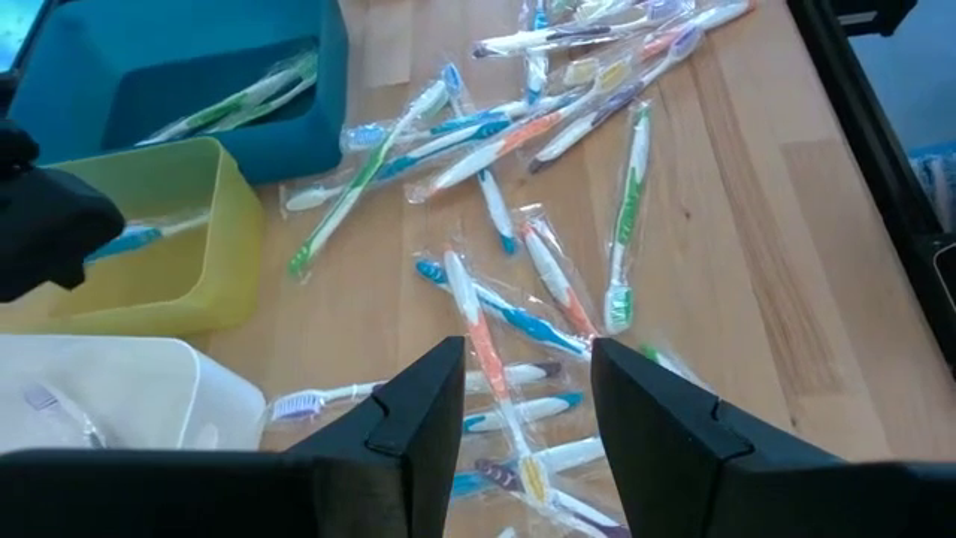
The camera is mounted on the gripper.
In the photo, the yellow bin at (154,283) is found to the left of the gripper.
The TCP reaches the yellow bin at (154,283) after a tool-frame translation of 26.3 cm to the left, 7.7 cm down and 24.7 cm forward.
